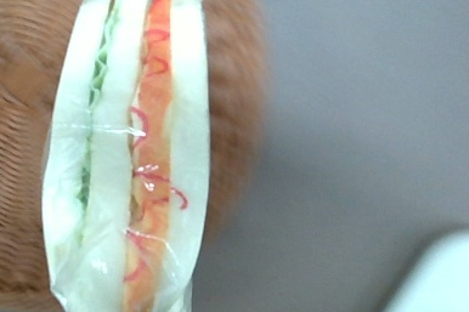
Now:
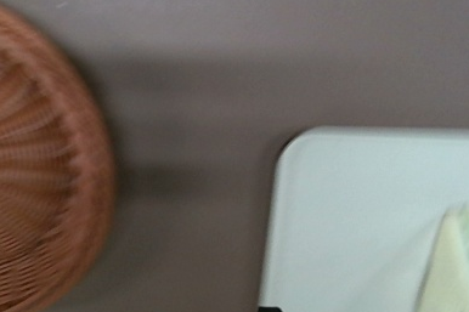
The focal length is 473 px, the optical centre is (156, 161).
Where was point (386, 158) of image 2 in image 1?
out of view
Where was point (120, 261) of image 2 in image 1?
hidden
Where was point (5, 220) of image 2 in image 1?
hidden
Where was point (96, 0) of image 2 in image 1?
out of view
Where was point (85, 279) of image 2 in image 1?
hidden
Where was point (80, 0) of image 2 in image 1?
out of view
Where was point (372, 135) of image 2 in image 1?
out of view
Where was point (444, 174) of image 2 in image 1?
out of view
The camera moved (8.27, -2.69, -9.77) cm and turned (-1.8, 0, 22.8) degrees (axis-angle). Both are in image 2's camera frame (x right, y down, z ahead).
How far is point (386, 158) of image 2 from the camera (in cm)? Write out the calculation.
In image 1: out of view, so can't triangulate
Estimated depth ~ 41.2 cm
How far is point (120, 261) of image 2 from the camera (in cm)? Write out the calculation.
In image 1: hidden, so can't triangulate
Estimated depth ~ 45.4 cm
